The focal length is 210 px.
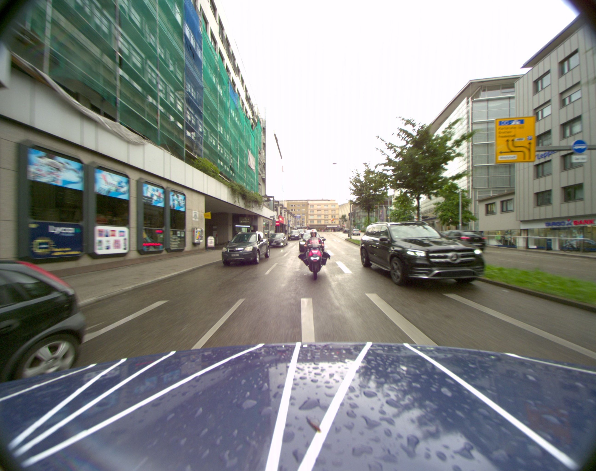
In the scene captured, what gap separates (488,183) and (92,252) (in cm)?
4664

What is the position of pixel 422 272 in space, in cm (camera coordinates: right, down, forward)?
(302, 86, 513)

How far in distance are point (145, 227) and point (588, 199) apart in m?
34.2

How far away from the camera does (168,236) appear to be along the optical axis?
39.9ft

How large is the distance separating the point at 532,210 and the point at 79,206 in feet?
123

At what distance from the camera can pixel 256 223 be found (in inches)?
1213

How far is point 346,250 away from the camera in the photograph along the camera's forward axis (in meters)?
16.9

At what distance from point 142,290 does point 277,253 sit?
10206 mm

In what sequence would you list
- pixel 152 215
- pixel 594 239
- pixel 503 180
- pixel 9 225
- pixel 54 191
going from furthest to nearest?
pixel 503 180, pixel 594 239, pixel 152 215, pixel 54 191, pixel 9 225

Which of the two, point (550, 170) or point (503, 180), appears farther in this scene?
point (503, 180)

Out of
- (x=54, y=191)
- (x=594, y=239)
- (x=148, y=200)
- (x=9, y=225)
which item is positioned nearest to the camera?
(x=9, y=225)

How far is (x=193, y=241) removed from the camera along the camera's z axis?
48.1 feet

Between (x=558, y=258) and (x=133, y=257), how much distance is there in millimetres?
23829

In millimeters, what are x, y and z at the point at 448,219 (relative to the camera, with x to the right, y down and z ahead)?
(18143, -2293, 25489)

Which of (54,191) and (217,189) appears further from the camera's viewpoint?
(217,189)

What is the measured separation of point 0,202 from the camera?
600cm

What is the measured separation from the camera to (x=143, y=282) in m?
7.60

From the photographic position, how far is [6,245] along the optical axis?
20.0 feet

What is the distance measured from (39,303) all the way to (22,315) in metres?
0.20

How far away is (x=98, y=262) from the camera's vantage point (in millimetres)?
8603

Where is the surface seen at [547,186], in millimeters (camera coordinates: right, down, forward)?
(25741, -5272, 21691)

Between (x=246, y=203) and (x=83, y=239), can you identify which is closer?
(x=83, y=239)

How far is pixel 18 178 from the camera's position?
6.26 meters
